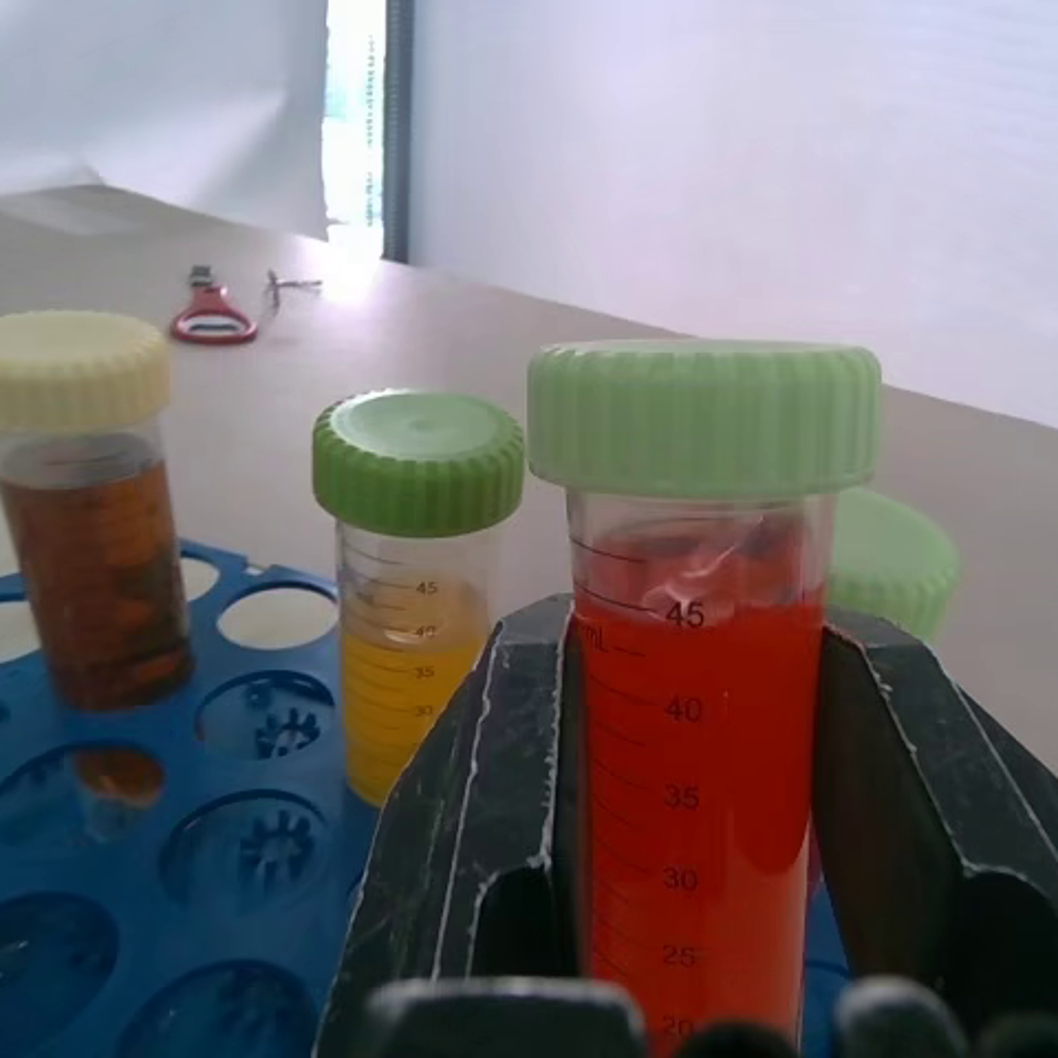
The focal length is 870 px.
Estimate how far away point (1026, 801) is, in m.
0.063
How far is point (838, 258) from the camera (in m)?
0.817
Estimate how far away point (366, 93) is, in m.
0.905
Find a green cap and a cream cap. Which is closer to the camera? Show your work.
Green cap: pixel (675, 419), depth ≈ 7.3 cm
Cream cap: pixel (27, 373), depth ≈ 14.6 cm
Comparison: 7.3 < 14.6
Closer to the camera: green cap
